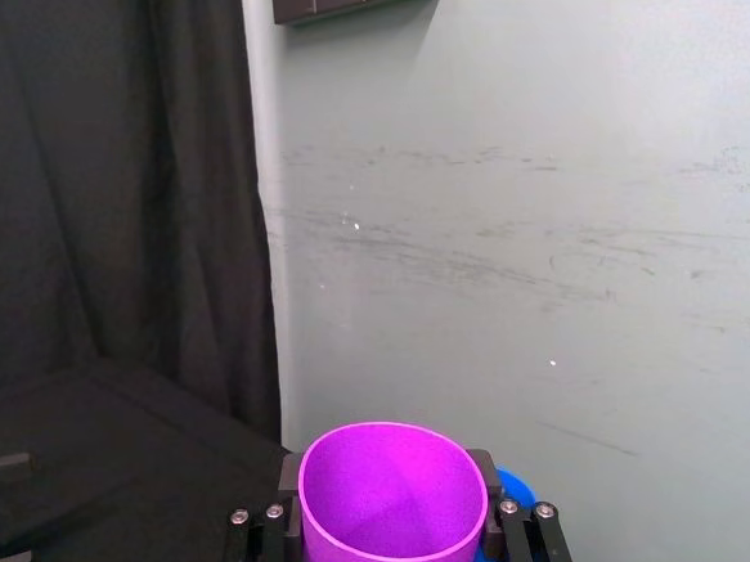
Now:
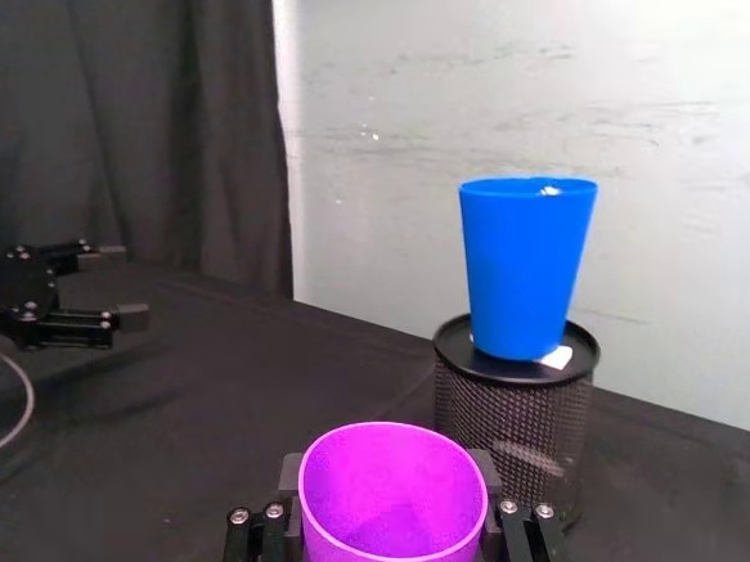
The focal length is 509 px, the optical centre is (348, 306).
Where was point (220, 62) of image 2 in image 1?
[195, 147]
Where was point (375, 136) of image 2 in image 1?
[355, 226]
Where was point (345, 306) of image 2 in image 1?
[330, 389]
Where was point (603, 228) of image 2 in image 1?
[593, 352]
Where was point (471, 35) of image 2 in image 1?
[451, 134]
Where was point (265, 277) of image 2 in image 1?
[247, 359]
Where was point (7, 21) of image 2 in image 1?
out of view
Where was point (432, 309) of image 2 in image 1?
[417, 406]
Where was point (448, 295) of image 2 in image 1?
[432, 394]
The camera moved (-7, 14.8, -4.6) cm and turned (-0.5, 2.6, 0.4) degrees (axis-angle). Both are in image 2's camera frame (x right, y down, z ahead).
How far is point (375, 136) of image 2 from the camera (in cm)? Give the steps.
In image 1: (355, 226)
Lens distortion: small
Corrected for the turn = (355, 226) rotated by (0.5, -2.6, -0.4) degrees = (331, 221)
Shift in y = 221 - 136 = 85 px
Pixels from centre = 221 - 306 = -85 px
Depth = (focal length · move down - pixels from centre · move ahead) / shift = (509 · 14.8 - (-85) · (-4.6)) / 85 = (7533.2 - 391) / 85 = 7142.2 / 85 = 84.0 cm
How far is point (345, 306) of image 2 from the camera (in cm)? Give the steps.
In image 1: (330, 389)
Lens distortion: small
Corrected for the turn = (330, 389) rotated by (0.5, -2.6, -0.4) degrees = (307, 385)
Shift in y = 385 - 306 = 79 px
Pixels from centre = 385 - 306 = 79 px
Depth = (focal length · move down - pixels from centre · move ahead) / shift = (509 · 14.8 - 79 · (-4.6)) / 79 = (7533.2 - (-363.4)) / 79 = 7896.6 / 79 = 100.0 cm
